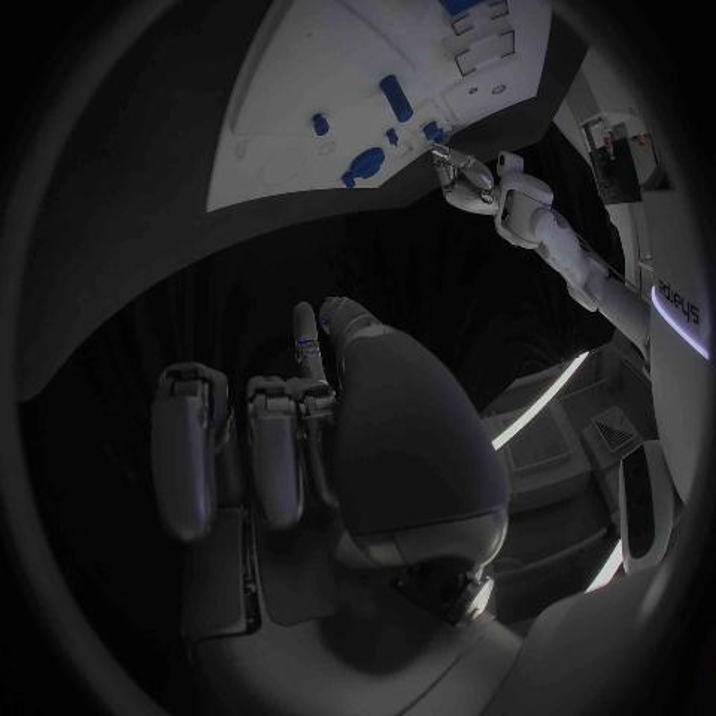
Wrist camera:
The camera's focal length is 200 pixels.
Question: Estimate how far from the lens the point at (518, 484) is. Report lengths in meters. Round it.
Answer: 1.73 meters

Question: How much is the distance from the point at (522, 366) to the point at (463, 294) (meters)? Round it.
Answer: 0.77 meters

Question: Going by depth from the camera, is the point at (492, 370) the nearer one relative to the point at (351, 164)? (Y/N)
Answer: N

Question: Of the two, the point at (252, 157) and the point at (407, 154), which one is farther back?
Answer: the point at (407, 154)

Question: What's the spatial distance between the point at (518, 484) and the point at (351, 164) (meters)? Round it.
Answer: 2.83 meters

